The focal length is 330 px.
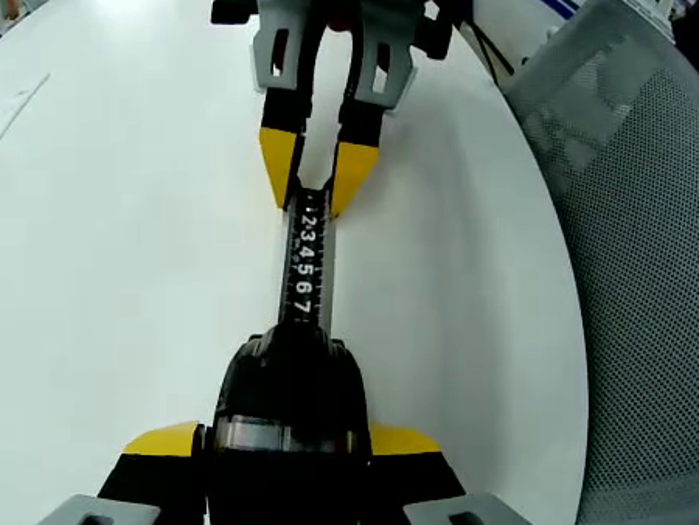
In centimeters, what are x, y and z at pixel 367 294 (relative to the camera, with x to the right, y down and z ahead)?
(1.0, 1.8, 18.3)

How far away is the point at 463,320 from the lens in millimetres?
185

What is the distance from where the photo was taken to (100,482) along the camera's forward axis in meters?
0.109

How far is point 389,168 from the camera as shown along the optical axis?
0.226 meters

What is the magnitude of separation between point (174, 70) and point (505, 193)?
1.071 feet

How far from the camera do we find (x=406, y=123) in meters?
0.252

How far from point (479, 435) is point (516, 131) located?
27.0cm

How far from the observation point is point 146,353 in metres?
0.148

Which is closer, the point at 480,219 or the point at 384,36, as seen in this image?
the point at 384,36

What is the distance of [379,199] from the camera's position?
0.212 m

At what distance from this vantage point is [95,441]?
0.119 meters

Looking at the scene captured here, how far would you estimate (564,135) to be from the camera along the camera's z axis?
0.255 m

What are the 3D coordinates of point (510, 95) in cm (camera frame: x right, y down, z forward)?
(19.2, -18.7, 31.2)

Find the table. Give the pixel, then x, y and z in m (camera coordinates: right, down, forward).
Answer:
[100,261], at (-0.155, -0.001, 0.164)

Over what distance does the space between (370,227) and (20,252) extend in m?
0.259

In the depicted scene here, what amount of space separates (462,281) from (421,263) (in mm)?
28

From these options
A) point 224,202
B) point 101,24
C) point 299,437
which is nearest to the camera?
point 299,437

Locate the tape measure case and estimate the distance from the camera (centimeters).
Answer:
(286,494), 6.6 centimeters

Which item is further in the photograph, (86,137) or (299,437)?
(86,137)
